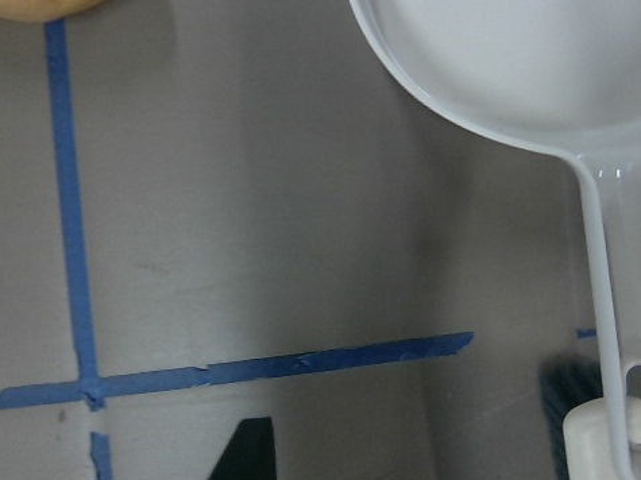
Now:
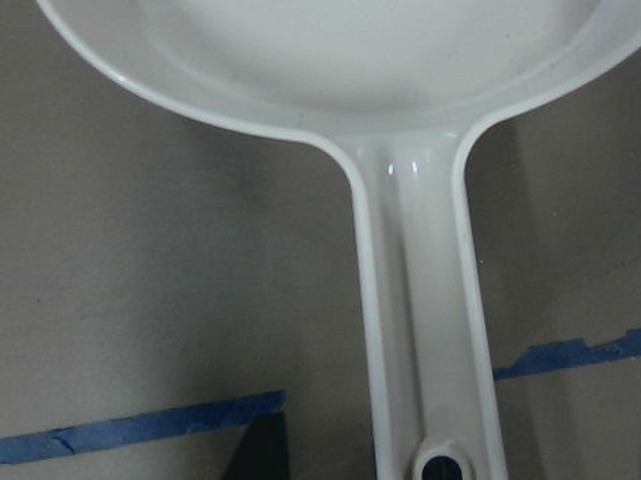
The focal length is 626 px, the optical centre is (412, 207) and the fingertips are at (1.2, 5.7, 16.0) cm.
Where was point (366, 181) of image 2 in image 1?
[595, 184]
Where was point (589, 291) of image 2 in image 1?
out of view
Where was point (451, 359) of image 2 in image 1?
out of view
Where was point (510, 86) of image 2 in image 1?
out of view
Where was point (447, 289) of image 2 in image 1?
out of view
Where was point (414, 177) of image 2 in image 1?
[622, 183]
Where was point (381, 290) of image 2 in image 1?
[605, 257]
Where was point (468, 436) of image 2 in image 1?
out of view
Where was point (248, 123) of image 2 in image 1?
[506, 136]
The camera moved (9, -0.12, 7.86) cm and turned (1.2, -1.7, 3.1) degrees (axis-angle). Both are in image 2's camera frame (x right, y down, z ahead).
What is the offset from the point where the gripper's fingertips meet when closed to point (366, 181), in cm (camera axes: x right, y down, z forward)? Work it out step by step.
Match in image 1: (595, 184)
Lens distortion: small
With the camera's turn undone = (595, 184) rotated by (-1.2, 1.7, -3.1) degrees = (614, 187)
Shift in x = 614 - 366 = 248 px
Pixels from centre = 614 - 412 = 202 px
Depth = (focal length × move right - pixels from centre × move ahead) / shift = (626 × 9 - 202 × 7.86) / 248 = (5634 - 1587.72) / 248 = 4046.28 / 248 = 16.3 cm
Right of the camera = (x - centre x) × depth / focal length = (366 - 412) × 16.3 / 626 = -1.2 cm
Down from the camera = (y - centre y) × depth / focal length = (181 - 207) × 16.3 / 626 = -0.7 cm
From the fingertips = (right, down, depth) - fingertips = (-1.2, -0.7, 16.3) - (1.2, 5.7, 16.0) = (-2.4, -6.4, 0.3) cm
Between the fingers? no
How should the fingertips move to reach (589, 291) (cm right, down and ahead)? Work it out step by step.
Match in image 1: out of view, so can't triangulate
Depth ≈ 23.2 cm
Right of the camera = (x - centre x) × depth / focal length = (589 - 412) × 23.2 / 626 = 6.6 cm
Down from the camera = (y - centre y) × depth / focal length = (291 - 207) × 23.2 / 626 = 3.1 cm
From the fingertips = (right, down, depth) - fingertips = (6.6, 3.1, 23.2) - (1.2, 5.7, 16.0) = (5.4, -2.6, 7.2) cm
Between the fingers? no
